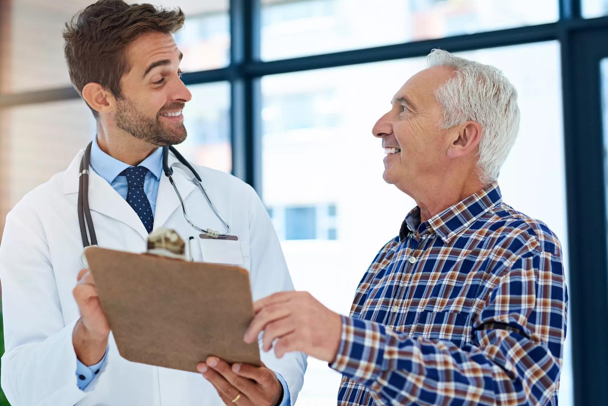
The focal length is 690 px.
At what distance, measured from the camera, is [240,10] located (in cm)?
340

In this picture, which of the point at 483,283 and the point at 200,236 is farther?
the point at 200,236

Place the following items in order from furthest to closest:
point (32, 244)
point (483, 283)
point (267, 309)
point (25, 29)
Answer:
point (25, 29) → point (32, 244) → point (483, 283) → point (267, 309)

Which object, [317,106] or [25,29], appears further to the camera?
[25,29]

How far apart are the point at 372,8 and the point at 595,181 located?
127 centimetres

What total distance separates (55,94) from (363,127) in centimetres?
183

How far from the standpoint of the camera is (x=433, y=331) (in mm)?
1256

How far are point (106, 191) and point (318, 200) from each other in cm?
173

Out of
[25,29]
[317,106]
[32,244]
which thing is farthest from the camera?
[25,29]

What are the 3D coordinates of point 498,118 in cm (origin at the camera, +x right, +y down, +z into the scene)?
(40, -17, 142)

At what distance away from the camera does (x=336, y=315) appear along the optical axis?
1.02 meters

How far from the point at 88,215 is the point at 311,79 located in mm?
1925

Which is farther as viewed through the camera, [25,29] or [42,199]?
[25,29]

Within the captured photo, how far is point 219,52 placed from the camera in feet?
11.4

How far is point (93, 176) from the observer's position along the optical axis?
5.46 feet

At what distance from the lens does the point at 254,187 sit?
3.36 metres

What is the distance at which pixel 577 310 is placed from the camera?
2.69m

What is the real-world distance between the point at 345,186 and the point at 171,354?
7.05 feet

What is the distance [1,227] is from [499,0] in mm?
3031

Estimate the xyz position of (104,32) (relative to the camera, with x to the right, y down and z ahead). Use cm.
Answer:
(-49, -42, 168)

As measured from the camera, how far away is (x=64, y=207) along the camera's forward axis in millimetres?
1623

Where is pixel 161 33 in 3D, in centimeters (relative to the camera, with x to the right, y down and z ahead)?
(-36, -43, 174)

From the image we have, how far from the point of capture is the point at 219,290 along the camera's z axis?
3.20 ft
